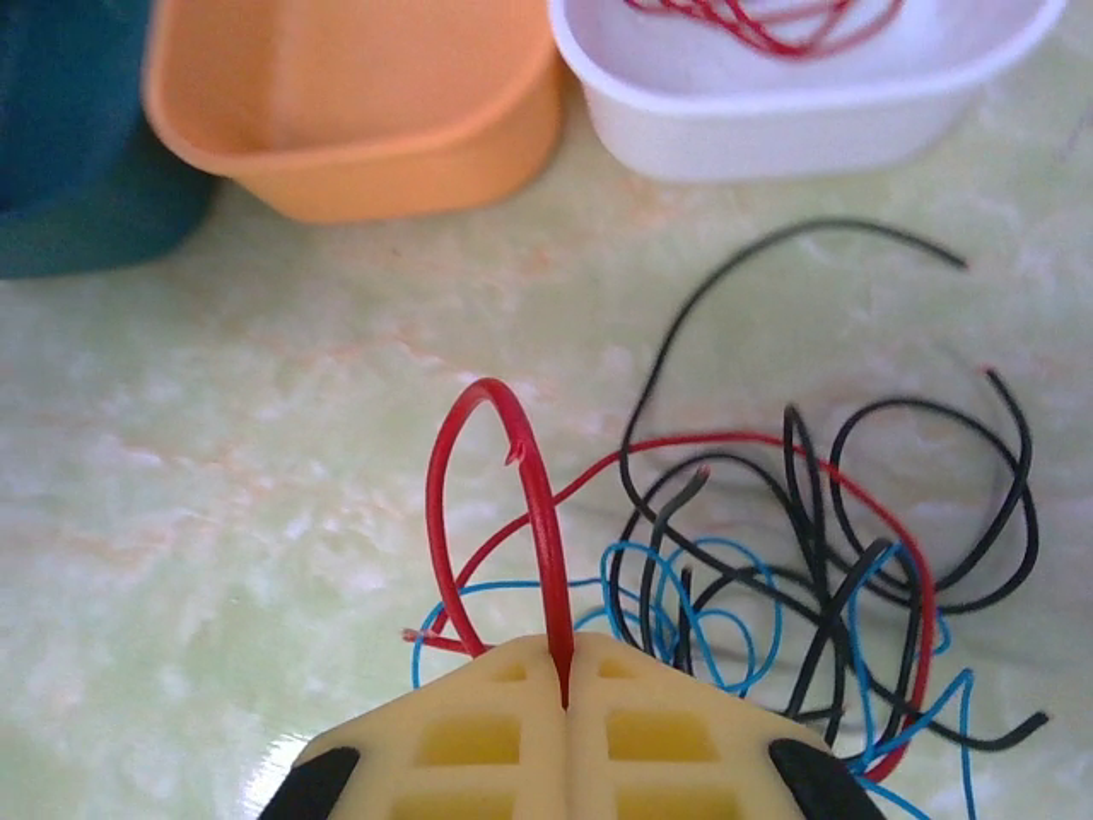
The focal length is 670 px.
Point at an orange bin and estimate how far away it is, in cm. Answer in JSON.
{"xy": [347, 110], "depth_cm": 31.3}
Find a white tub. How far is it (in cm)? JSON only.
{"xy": [689, 106], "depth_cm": 20.7}
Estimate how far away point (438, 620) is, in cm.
25.0
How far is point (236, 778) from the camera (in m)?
0.251
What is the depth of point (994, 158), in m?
0.255
